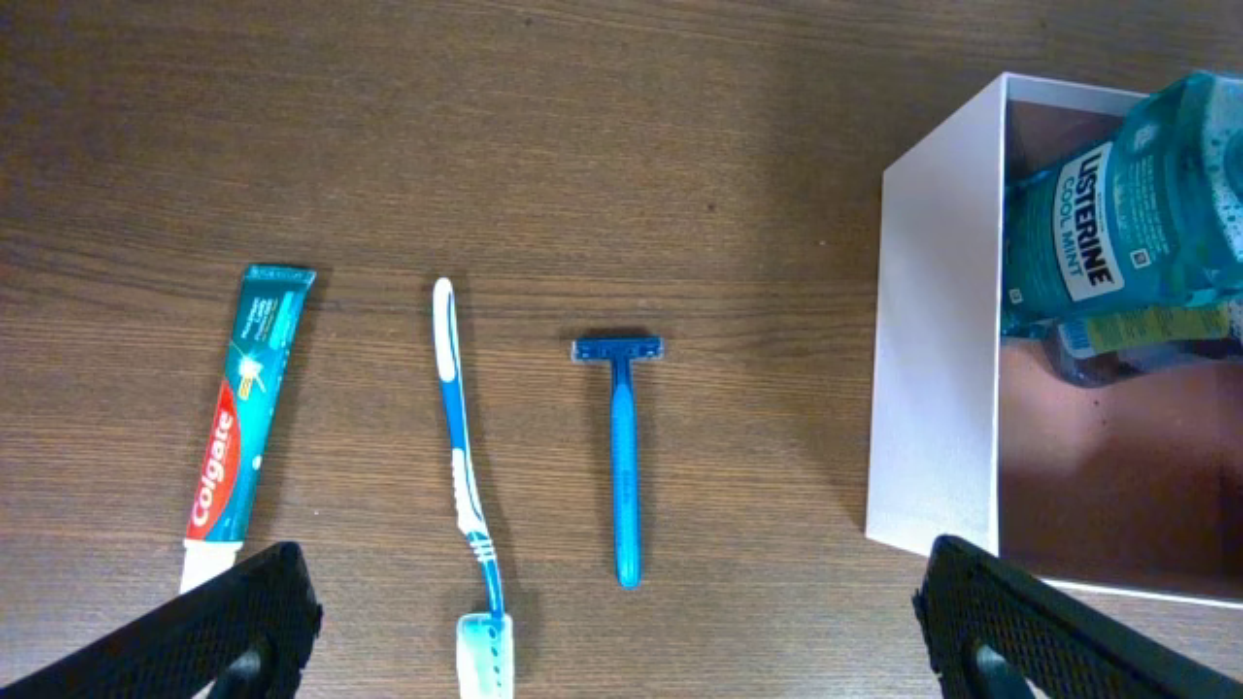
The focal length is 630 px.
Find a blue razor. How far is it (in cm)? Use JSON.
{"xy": [618, 350], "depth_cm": 29.6}
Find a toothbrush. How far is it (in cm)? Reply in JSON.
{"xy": [486, 630], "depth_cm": 27.2}
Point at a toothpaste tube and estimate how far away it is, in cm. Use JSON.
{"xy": [274, 284], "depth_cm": 28.7}
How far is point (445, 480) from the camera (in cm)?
28.9
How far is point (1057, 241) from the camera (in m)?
0.25
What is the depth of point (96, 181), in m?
0.30
